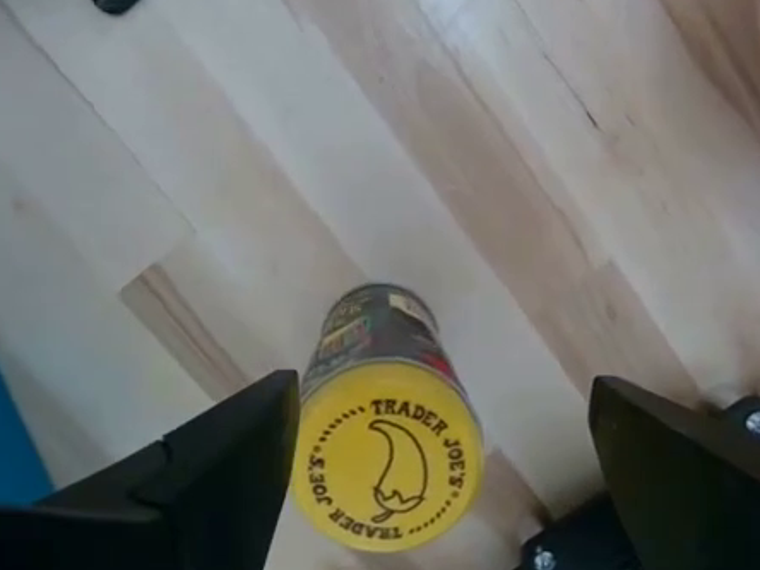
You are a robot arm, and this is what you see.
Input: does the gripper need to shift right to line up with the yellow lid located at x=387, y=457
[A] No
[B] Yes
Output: [A] No
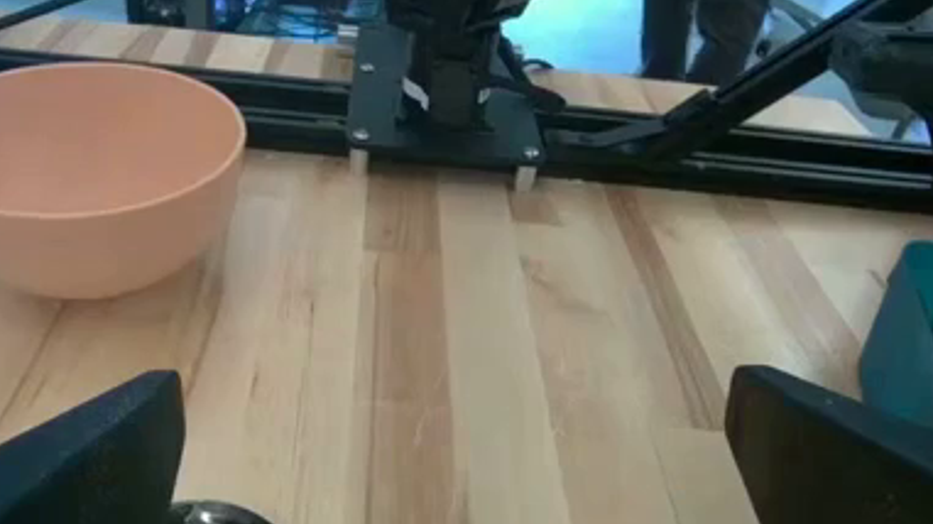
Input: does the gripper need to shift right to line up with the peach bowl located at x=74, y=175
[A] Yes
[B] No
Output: [B] No
